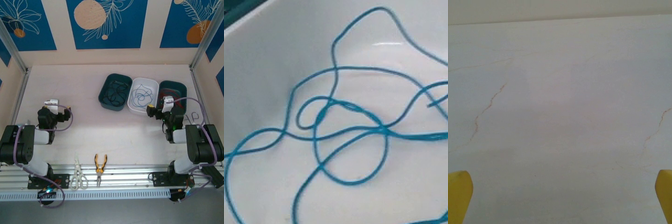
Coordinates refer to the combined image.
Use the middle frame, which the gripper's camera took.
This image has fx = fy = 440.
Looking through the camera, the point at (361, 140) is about 9.5 in away.
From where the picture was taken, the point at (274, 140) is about 10.1 in away.
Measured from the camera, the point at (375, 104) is 10.2 in away.
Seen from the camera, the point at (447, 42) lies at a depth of 10.7 in.
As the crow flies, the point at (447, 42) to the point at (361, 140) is 3.5 in.
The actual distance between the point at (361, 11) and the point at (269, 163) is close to 4.6 in.
